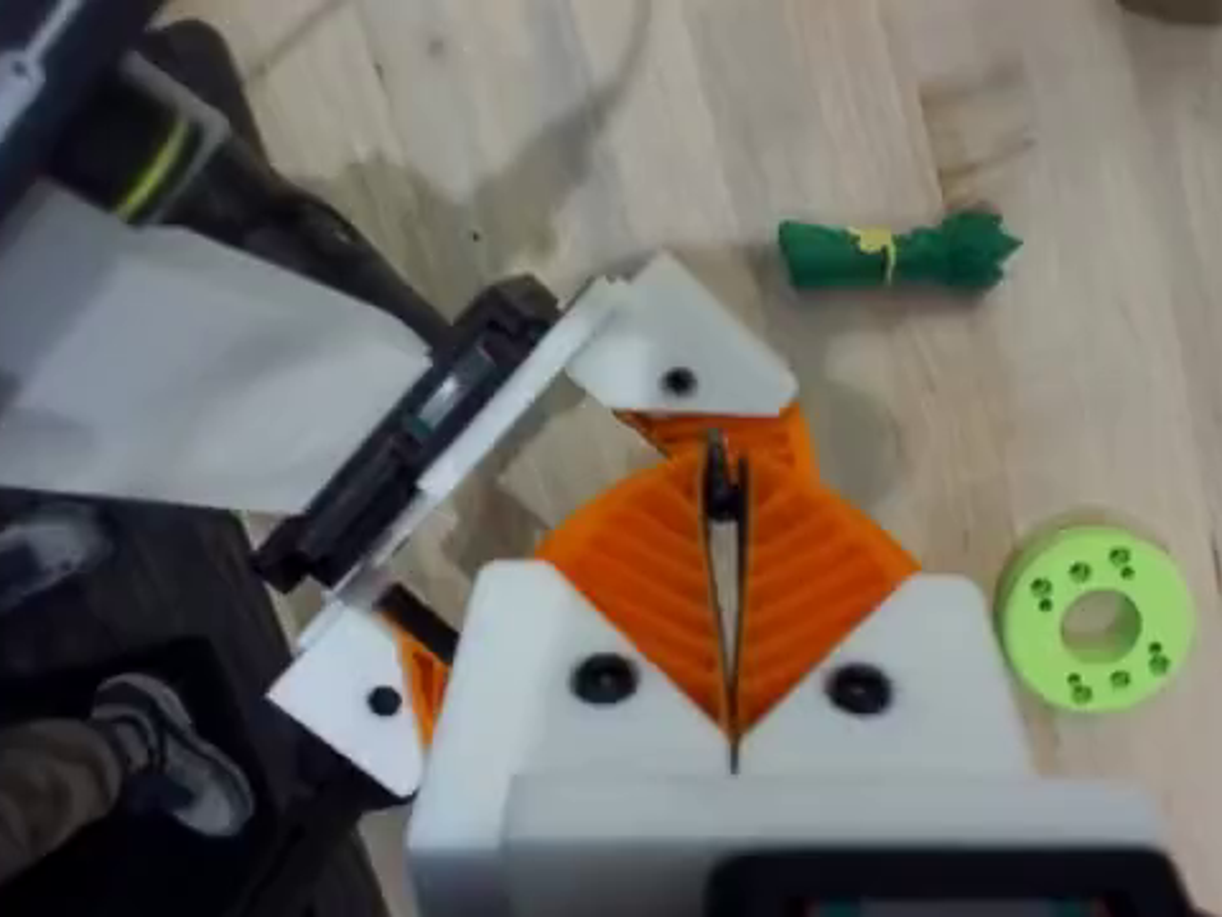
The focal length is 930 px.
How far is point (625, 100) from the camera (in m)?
0.411
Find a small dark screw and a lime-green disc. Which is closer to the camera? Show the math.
Small dark screw: pixel (604, 676), depth ≈ 14.4 cm
Lime-green disc: pixel (1095, 612), depth ≈ 45.2 cm
Compare the depths: 14.4 < 45.2
Answer: small dark screw
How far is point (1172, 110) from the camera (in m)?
0.414
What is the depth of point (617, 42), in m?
0.407
